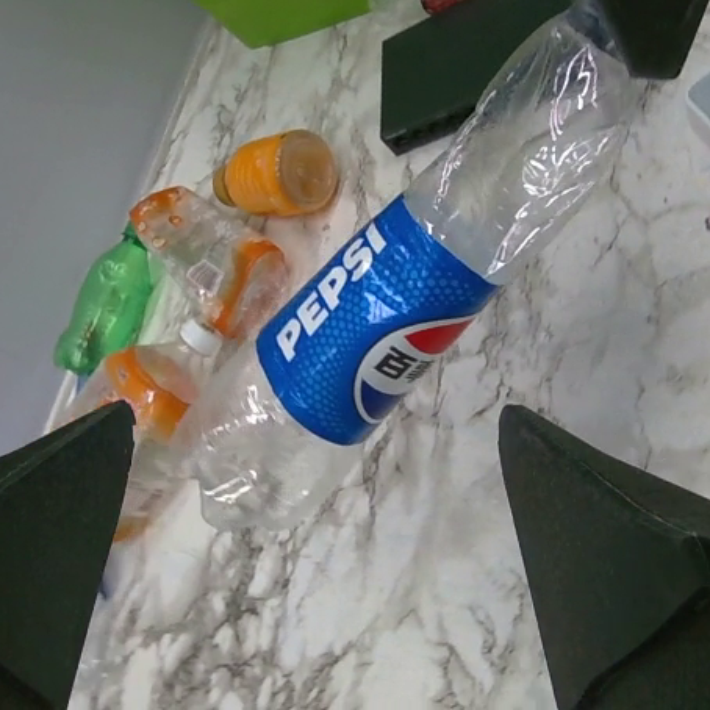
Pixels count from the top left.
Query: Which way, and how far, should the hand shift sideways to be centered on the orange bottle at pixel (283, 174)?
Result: left by 1.5 inches
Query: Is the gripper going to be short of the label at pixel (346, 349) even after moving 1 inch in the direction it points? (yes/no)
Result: yes
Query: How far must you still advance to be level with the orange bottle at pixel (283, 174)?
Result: 12.4 inches
